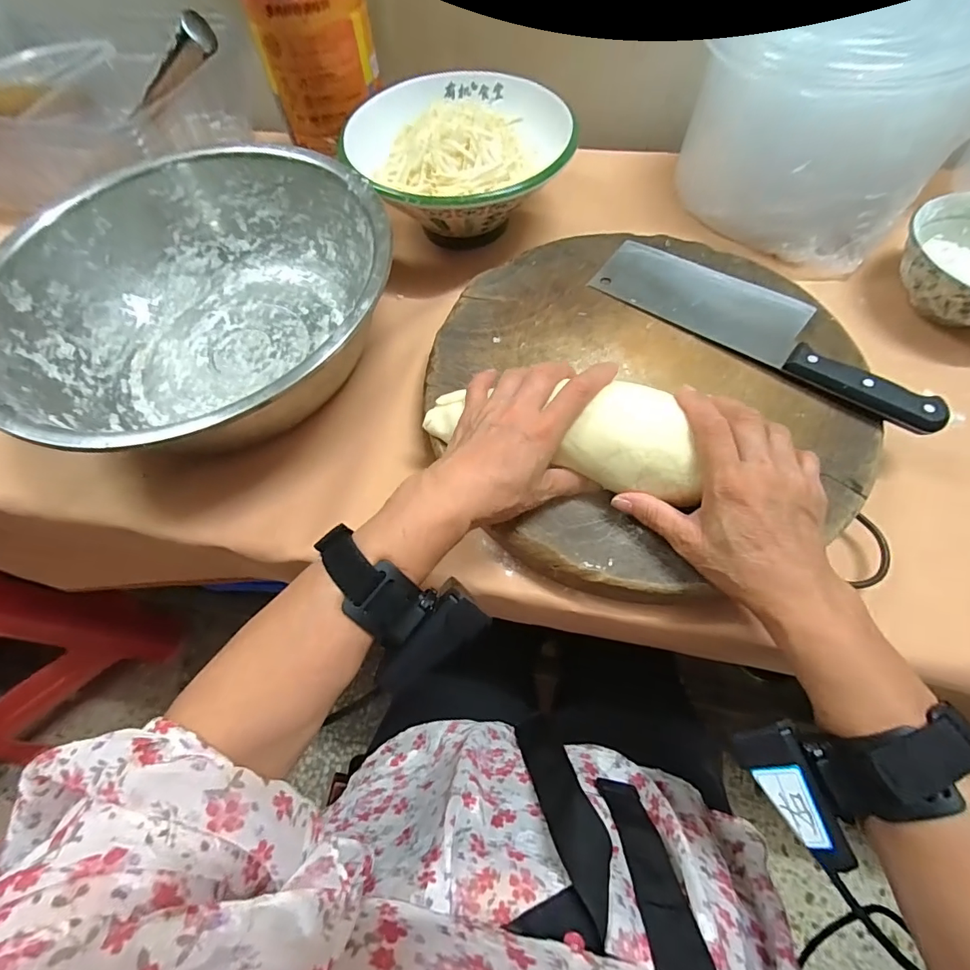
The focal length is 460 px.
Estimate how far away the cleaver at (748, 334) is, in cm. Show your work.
Edge pixels: (611, 255), (949, 411)
Actual size ≈ 32.0 cm
Size in pixels = √((949 − 611)² + (411 − 255)²) = 372 px
Depth = focal length × actual size ÷ size in pixels = 460 × 32.0 ÷ 372 = 39.6 cm
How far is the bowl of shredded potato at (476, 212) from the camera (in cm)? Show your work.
Edge pixels: (538, 83), (408, 215)
Actual size ≈ 20.4 cm
Size in pixels = √((538 − 408)² + (215 − 83)²) = 185 px
Depth = focal length × actual size ÷ size in pixels = 460 × 20.4 ÷ 185 = 50.7 cm
